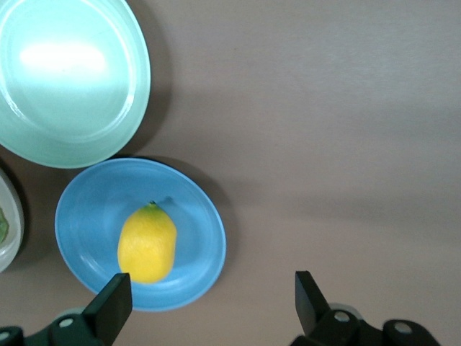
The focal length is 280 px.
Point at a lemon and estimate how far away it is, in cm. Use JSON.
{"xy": [148, 236], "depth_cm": 28.3}
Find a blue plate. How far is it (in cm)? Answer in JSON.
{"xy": [95, 205], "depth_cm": 32.6}
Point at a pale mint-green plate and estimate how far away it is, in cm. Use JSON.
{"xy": [75, 68], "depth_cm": 28.1}
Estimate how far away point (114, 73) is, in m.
0.278
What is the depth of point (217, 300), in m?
0.367
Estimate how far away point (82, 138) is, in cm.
29.8
